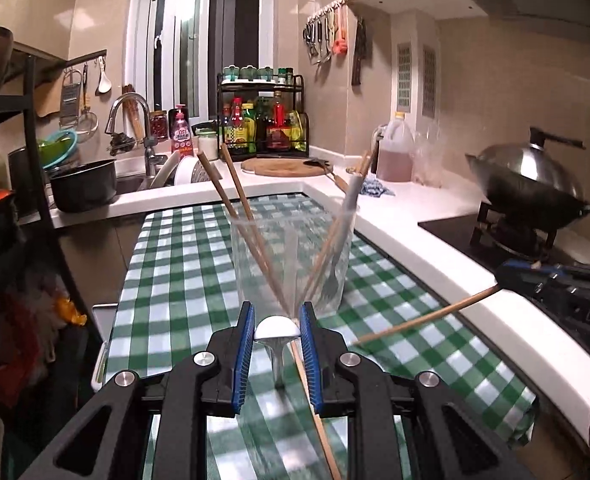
In this image, which is closer: point (501, 277) or point (241, 416)?
Answer: point (501, 277)
Compared to point (227, 273), how much farther from the lens is point (381, 90), in inches?
Answer: 17.3
What distance separates point (227, 273) from point (54, 272), in inches?
Answer: 25.6
What is the distance between the camera and point (284, 169), in inches?
Answer: 34.4
Tell me how far into the scene point (99, 360) sits, measured from the camera. Report lengths in inches.
Answer: 25.3
